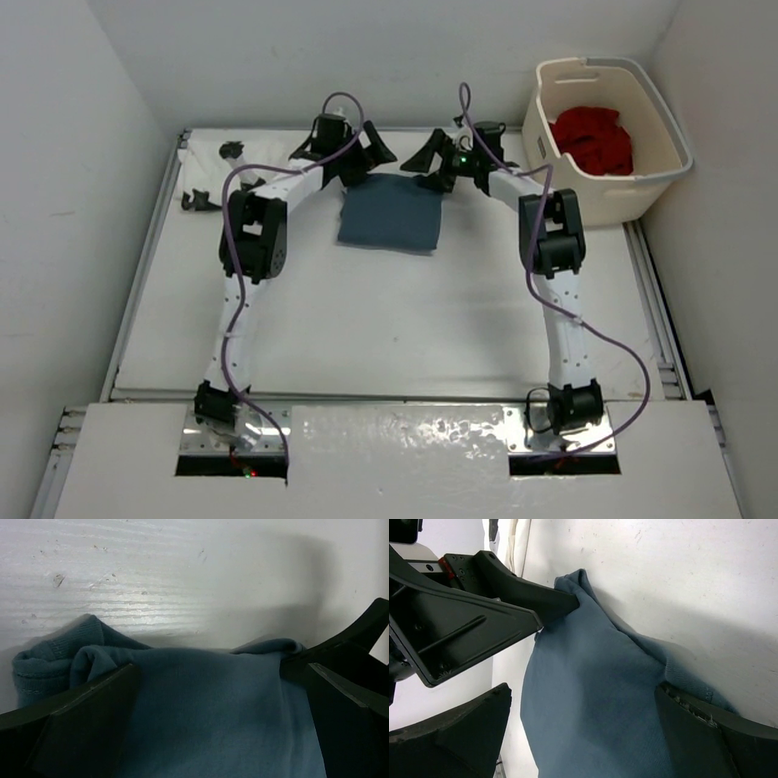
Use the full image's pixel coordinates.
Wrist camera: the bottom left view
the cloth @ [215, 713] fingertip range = 41 mm
